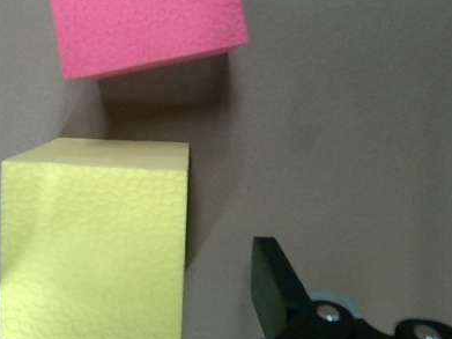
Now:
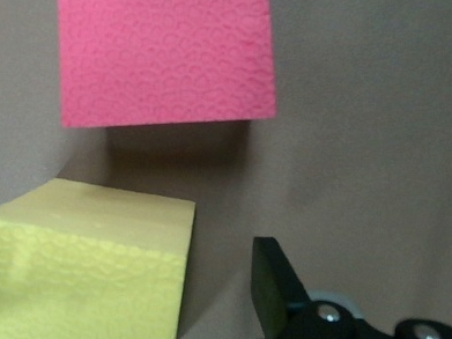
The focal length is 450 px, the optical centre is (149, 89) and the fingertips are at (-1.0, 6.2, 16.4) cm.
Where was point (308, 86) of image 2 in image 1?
[276, 24]
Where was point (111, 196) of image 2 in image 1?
[113, 144]
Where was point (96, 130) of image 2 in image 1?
[91, 87]
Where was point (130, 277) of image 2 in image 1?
[140, 196]
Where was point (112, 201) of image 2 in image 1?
[115, 147]
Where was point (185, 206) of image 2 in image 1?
[180, 146]
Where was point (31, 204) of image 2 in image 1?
[43, 152]
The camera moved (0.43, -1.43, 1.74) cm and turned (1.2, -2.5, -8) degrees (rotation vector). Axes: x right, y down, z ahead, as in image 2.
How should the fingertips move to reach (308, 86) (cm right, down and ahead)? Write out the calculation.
Same point in image 1: (276, 24)
Lens distortion: small
Corrected for the turn = (276, 24) rotated by (-1.2, 2.5, 8) degrees = (304, 53)
Disparity in y = 53 - 86 = -33 px
Pixels from centre = 53 - 89 = -36 px
Depth = (focal length × move down - pixels from centre × move ahead) / disparity = (450 × (-1.43) - (-36) × 1.74) / (-33) = (-643.5 - (-62.64)) / (-33) = -580.86 / (-33) = 17.6 cm
Right of the camera = (x - centre x) × depth / focal length = (308 - 149) × 17.6 / 450 = 6.2 cm
Down from the camera = (y - centre y) × depth / focal length = (86 - 89) × 17.6 / 450 = -0.1 cm
Offset = (right, down, depth) - fingertips = (6.2, -0.1, 17.6) - (-1.0, 6.2, 16.4) = (7.2, -6.3, 1.2) cm
Between the fingers? no
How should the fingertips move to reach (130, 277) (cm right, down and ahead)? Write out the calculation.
Same point in image 1: (140, 196)
Lens distortion: small
Corrected for the turn = (140, 196) rotated by (-1.2, 2.5, 8) degrees = (144, 205)
Disparity in y = 205 - 277 = -72 px
Pixels from centre = 205 - 89 = 116 px
Depth = (focal length × move down - pixels from centre × move ahead) / disparity = (450 × (-1.43) - 116 × 1.74) / (-72) = (-643.5 - 201.84) / (-72) = -845.34 / (-72) = 11.7 cm
Right of the camera = (x - centre x) × depth / focal length = (130 - 149) × 11.7 / 450 = -0.5 cm
Down from the camera = (y - centre y) × depth / focal length = (277 - 89) × 11.7 / 450 = 4.9 cm
Offset = (right, down, depth) - fingertips = (-0.5, 4.9, 11.7) - (-1.0, 6.2, 16.4) = (0.5, -1.3, -4.7) cm
Between the fingers? maybe
